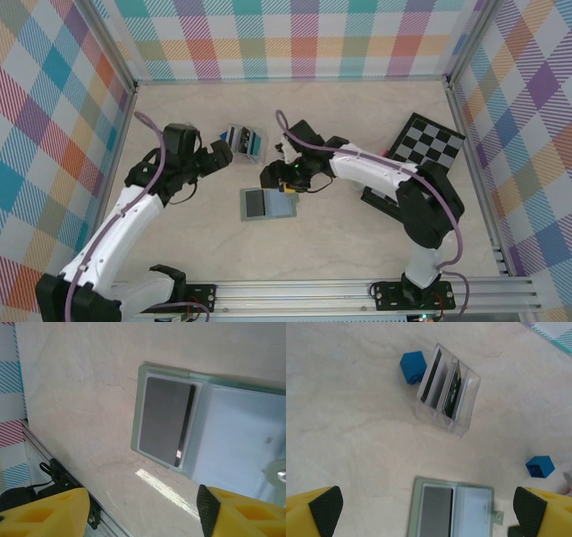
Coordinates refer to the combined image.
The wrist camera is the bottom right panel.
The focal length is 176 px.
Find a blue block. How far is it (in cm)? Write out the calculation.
Pixel: (413, 366)
Edges: (408, 352), (419, 382)
Apparent span = √((419 − 408)² + (382 − 352)²) = 32 px
Actual span ≈ 5.0 cm
Distance = focal length × actual span ÷ apparent span = 176 × 5.0 ÷ 32 = 27.5 cm
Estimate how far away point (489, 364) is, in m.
0.386
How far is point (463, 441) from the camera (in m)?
0.326
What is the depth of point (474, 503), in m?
0.304
